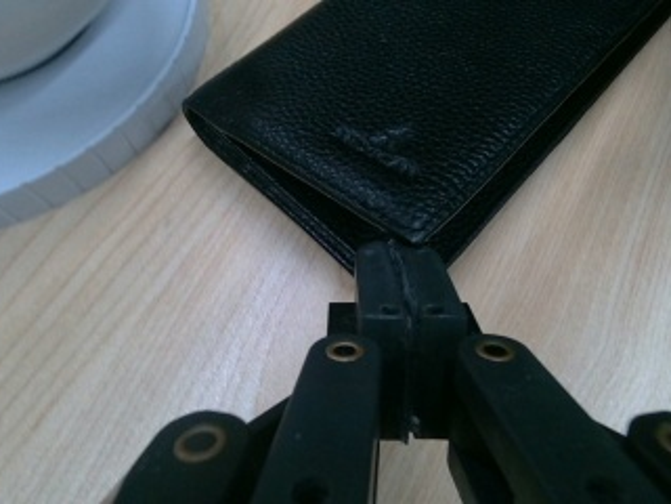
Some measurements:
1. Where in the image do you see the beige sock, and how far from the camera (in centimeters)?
I don't see the beige sock anywhere in the frame.
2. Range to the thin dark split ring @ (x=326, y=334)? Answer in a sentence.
I can't see the thin dark split ring here.
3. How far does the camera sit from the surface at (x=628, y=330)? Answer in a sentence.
From where the picture was taken, the surface at (x=628, y=330) is about 13.6 centimetres away.
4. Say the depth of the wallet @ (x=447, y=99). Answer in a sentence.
The estimated depth of the wallet @ (x=447, y=99) from the camera is 11.7 centimetres.
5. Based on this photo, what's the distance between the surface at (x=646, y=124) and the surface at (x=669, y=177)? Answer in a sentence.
Between the surface at (x=646, y=124) and the surface at (x=669, y=177), the distance is 2.2 centimetres.
